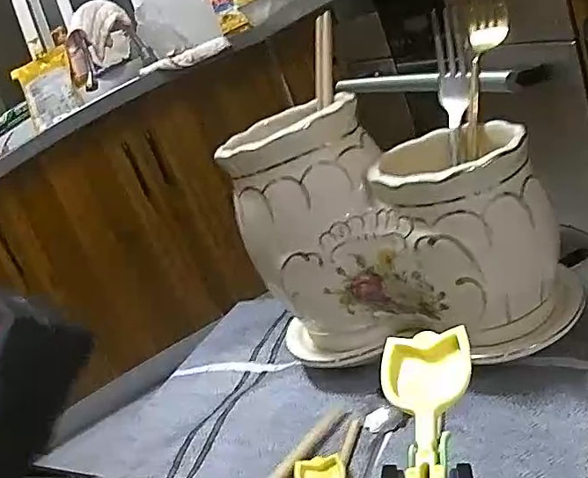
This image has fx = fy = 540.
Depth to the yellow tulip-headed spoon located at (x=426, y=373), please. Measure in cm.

About 13.6 centimeters

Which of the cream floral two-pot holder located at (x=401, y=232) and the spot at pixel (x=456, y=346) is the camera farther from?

The cream floral two-pot holder located at (x=401, y=232)

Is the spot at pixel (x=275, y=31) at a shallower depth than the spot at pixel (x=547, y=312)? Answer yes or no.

No

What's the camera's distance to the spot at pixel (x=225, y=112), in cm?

About 140.5 centimeters

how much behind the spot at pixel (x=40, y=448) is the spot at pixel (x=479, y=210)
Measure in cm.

About 8.7 centimeters

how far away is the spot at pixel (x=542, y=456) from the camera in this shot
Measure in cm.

About 20.7 centimeters

